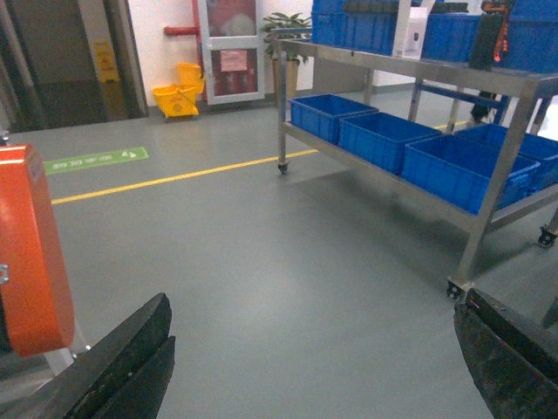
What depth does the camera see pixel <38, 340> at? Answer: 71.8 centimetres
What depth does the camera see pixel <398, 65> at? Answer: 146.0 centimetres
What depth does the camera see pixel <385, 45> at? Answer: 163.6 centimetres
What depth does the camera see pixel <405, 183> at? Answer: 159.4 centimetres
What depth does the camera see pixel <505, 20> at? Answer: 115.1 centimetres
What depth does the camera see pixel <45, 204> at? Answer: 78.4 centimetres
